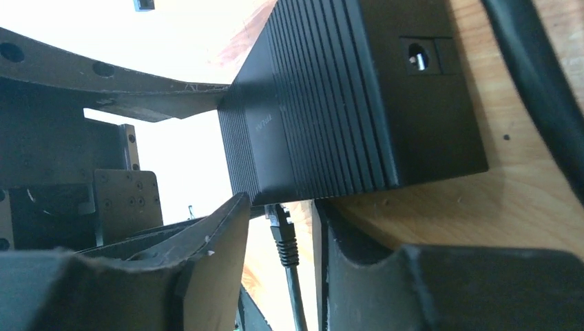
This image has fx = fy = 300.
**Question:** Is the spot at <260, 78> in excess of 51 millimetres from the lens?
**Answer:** Yes

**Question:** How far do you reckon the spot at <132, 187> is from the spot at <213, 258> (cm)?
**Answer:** Approximately 11.6 centimetres.

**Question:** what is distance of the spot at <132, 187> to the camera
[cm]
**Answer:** Approximately 17.4 centimetres.

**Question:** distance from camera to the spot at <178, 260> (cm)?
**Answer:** Maybe 6.5 centimetres.

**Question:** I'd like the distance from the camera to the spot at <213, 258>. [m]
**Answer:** Somewhere near 0.084 metres.

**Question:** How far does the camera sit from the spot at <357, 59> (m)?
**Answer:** Approximately 0.069 metres.

